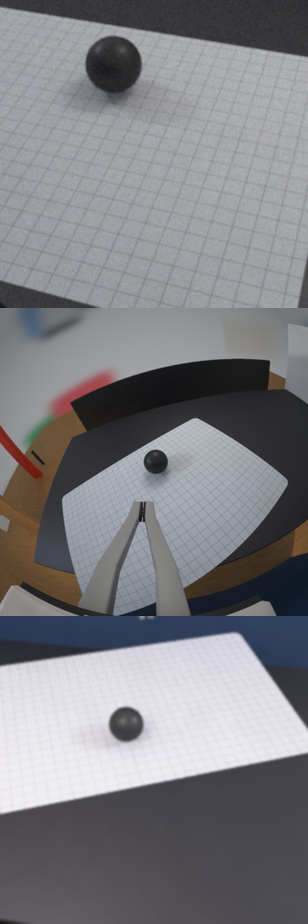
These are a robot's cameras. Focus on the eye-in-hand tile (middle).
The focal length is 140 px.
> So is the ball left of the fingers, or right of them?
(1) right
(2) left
(1)
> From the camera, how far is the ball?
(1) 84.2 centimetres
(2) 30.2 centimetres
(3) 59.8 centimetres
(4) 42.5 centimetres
(2)
